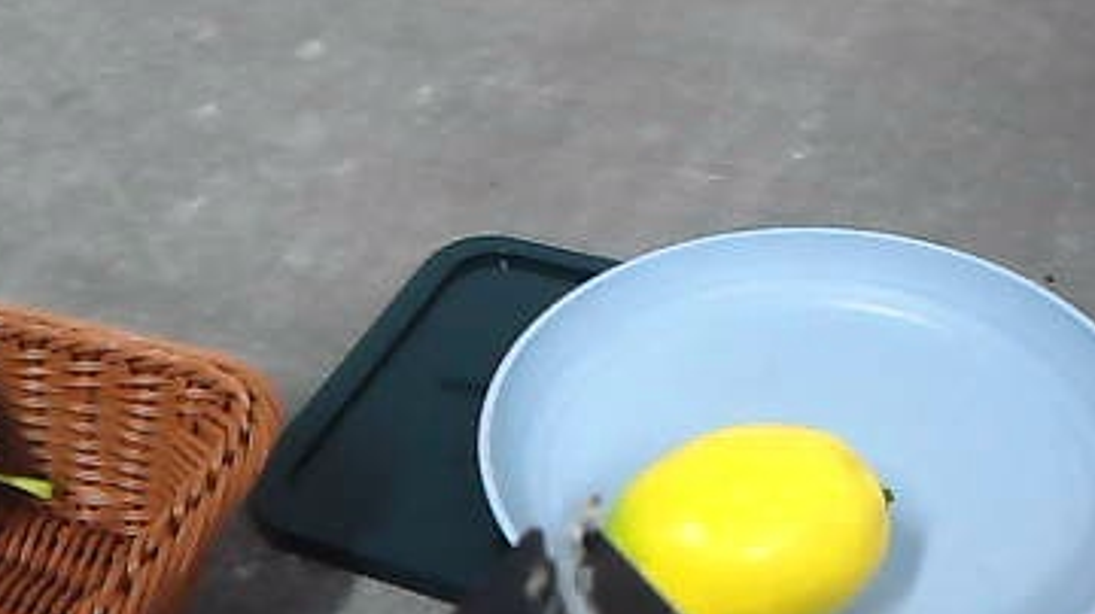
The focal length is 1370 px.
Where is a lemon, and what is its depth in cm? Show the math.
Location: (752, 530)
Endpoints: (686, 445), (838, 610)
Span in the image = √((838 − 686)² + (610 − 445)²) = 224 px
Physical span ≈ 5.6 cm
Depth = focal length × physical span ÷ span in the image = 1370 × 5.6 ÷ 224 = 34.2 cm
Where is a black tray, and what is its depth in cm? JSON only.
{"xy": [403, 396], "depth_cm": 46.4}
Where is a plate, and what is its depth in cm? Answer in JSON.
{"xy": [1026, 366], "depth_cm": 43.2}
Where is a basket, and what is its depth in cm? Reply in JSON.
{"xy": [111, 414], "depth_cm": 40.7}
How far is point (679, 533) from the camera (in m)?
0.34
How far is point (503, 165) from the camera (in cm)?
58.2
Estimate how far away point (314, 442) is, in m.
0.45
